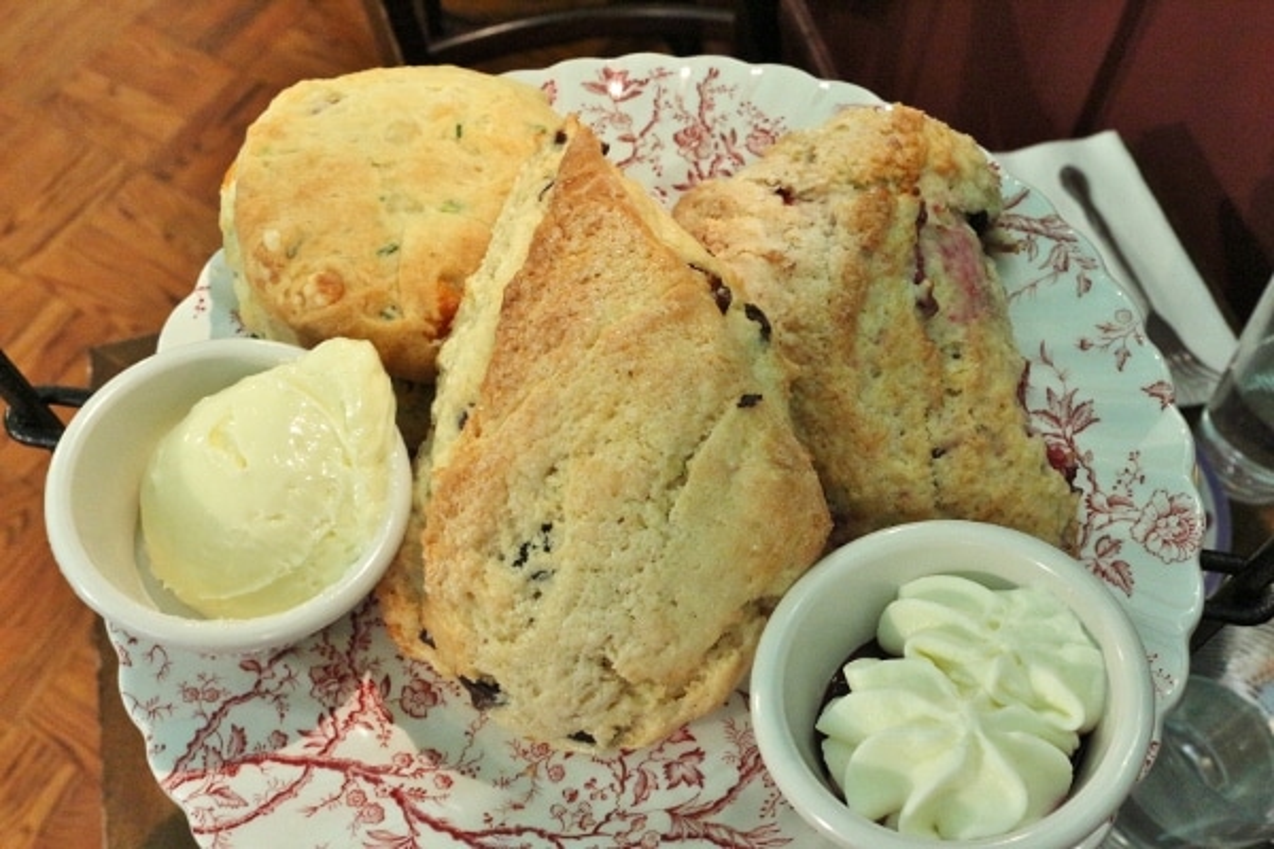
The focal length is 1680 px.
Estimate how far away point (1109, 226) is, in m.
0.44
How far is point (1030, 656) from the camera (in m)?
0.29
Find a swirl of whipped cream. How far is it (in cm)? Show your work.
Location: (965, 709)
Endpoints: (850, 805), (1077, 618)
Size in the image = sqrt((1077 - 850)^2 + (805 - 618)^2) = 294 px
Actual size: about 5.1 cm
Distance from the camera = focal length * actual size / size in the image = 1680 * 5.1 / 294 = 29.1 cm
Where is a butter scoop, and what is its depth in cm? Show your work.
Location: (272, 484)
Endpoints: (173, 593), (379, 359)
Size in the image = sqrt((379 - 173)^2 + (593 - 359)^2) = 312 px
Actual size: about 5.9 cm
Distance from the camera = focal length * actual size / size in the image = 1680 * 5.9 / 312 = 31.8 cm
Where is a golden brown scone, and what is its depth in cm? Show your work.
Location: (608, 468)
Endpoints: (591, 132), (612, 748)
Size in the image = sqrt((612 - 591)^2 + (748 - 132)^2) = 616 px
Actual size: about 10.6 cm
Distance from the camera = focal length * actual size / size in the image = 1680 * 10.6 / 616 = 28.9 cm
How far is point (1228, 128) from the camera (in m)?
0.43
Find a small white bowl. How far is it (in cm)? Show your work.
Location: (113, 501)
Endpoints: (71, 425), (334, 620)
Size in the image = sqrt((334 - 71)^2 + (620 - 425)^2) = 327 px
Actual size: about 6.3 cm
Distance from the camera = focal length * actual size / size in the image = 1680 * 6.3 / 327 = 32.4 cm
